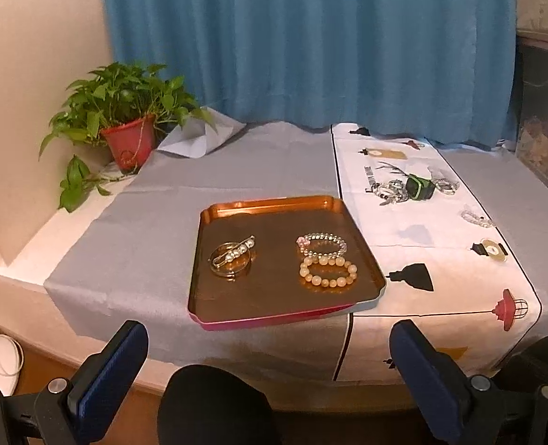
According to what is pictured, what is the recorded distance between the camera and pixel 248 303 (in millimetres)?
353

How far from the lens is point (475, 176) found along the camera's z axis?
0.616 meters

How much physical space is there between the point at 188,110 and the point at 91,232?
37.1 cm

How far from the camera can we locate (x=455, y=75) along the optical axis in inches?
24.07

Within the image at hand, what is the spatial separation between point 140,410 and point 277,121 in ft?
3.273

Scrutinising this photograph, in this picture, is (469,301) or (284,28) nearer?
(469,301)

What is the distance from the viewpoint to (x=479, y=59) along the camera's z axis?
0.592 m

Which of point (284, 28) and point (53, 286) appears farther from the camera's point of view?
point (284, 28)

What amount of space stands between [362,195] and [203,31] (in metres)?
0.617

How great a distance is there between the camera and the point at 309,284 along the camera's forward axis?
0.373m

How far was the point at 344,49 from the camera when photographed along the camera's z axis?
2.333ft

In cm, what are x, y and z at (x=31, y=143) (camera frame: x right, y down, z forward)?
(-56.0, -19.4, 47.8)

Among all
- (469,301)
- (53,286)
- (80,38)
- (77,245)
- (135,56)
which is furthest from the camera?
(135,56)

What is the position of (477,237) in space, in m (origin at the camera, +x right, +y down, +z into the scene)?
(0.367, 0.021, 0.428)

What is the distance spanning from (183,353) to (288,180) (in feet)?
1.301

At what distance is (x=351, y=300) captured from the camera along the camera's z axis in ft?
1.126

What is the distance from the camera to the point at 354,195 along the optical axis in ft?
1.798

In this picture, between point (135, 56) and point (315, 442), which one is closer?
point (315, 442)

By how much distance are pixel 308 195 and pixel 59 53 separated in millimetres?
736

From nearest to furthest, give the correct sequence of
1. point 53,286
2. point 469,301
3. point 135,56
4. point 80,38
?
point 469,301 < point 53,286 < point 80,38 < point 135,56

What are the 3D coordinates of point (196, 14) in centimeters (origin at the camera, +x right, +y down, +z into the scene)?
(-20.9, -58.0, 63.0)

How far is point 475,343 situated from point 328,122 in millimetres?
700

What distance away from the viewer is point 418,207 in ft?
1.666
